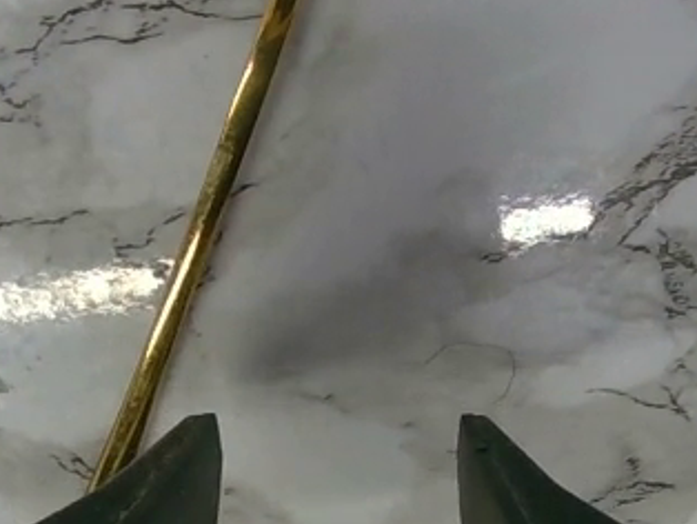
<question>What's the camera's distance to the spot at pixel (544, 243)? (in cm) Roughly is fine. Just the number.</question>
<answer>15</answer>
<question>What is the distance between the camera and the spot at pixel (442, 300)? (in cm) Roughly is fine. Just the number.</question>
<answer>15</answer>
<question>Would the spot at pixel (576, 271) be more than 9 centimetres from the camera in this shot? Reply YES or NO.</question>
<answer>YES</answer>
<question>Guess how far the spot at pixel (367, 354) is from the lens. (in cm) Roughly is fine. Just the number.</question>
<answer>16</answer>
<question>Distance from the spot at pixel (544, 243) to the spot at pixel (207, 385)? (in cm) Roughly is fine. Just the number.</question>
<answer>7</answer>
